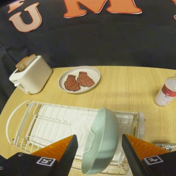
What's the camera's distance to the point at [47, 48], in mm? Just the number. 603
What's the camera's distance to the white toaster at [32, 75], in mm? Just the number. 468
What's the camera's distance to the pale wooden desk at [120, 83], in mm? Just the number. 446
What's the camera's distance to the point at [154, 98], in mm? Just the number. 361
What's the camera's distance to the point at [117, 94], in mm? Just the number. 417
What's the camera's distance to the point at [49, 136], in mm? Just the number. 359
